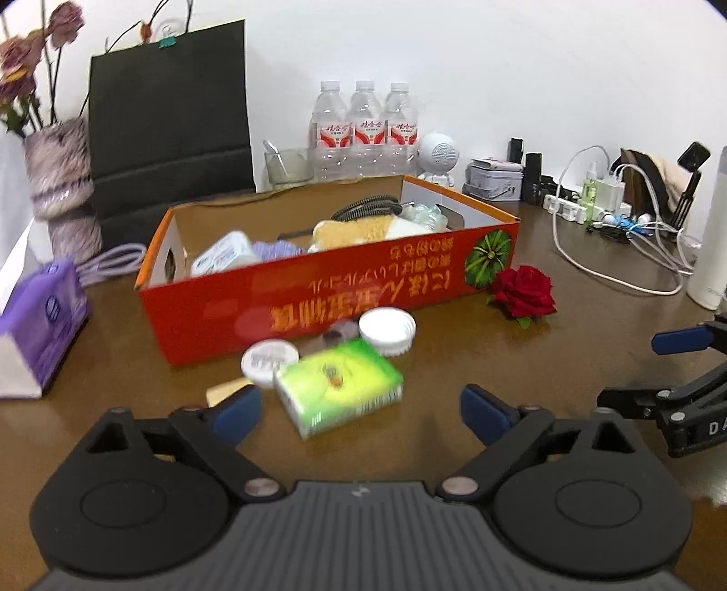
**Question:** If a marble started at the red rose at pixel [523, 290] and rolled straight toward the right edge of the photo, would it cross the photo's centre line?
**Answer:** No

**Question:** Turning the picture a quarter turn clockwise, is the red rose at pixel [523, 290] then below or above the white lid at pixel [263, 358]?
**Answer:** Below

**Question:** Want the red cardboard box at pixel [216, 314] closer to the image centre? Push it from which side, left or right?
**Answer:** Left

